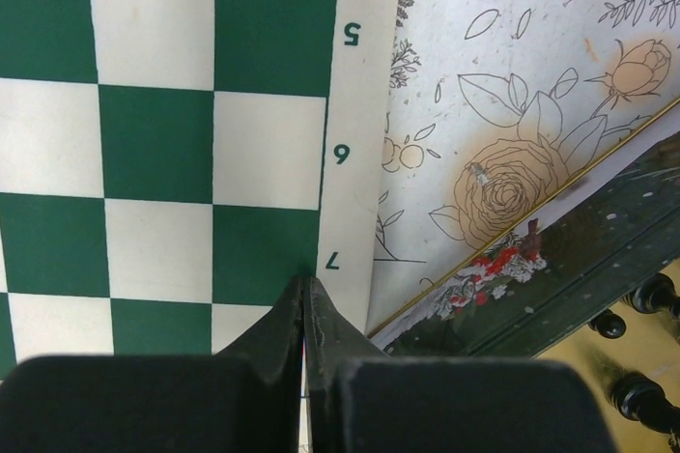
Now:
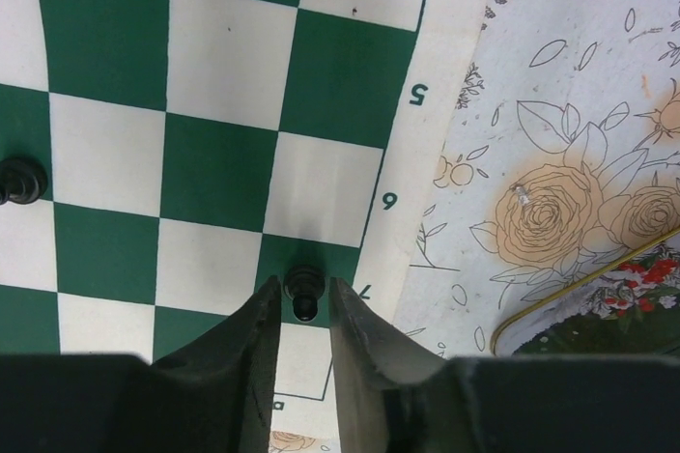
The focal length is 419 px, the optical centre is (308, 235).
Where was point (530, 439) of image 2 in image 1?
on the gripper
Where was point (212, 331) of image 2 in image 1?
on the gripper
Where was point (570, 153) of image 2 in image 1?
[523, 125]
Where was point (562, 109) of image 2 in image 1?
[507, 80]
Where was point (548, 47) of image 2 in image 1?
[480, 18]
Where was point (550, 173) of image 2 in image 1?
[505, 148]
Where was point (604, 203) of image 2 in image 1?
[570, 177]
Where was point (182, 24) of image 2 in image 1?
out of view
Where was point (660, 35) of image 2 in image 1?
out of view
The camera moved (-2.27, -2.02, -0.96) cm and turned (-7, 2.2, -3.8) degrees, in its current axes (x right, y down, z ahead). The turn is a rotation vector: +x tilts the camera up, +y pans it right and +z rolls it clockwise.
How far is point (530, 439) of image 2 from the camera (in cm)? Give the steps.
In image 1: it moves with the camera, so can't triangulate
Depth: about 3.0 cm
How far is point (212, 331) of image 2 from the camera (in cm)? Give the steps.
In image 1: it moves with the camera, so can't triangulate
Depth: about 9.4 cm
